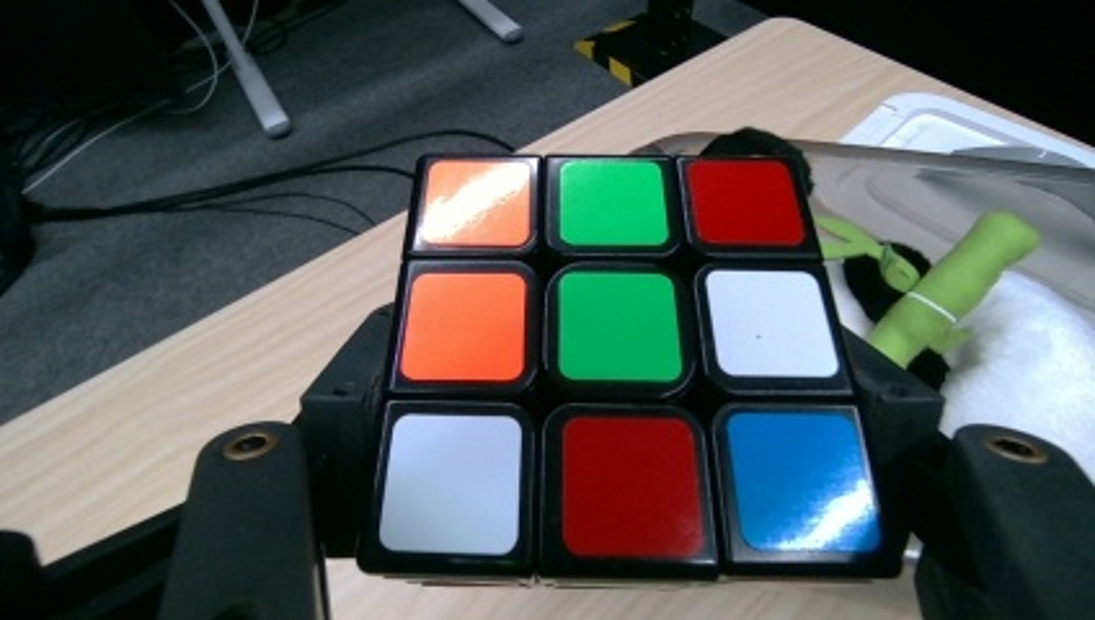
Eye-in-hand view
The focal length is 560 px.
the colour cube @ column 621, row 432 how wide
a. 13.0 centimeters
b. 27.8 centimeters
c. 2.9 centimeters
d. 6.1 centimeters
d. 6.1 centimeters
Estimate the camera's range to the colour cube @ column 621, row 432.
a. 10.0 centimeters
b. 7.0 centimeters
b. 7.0 centimeters
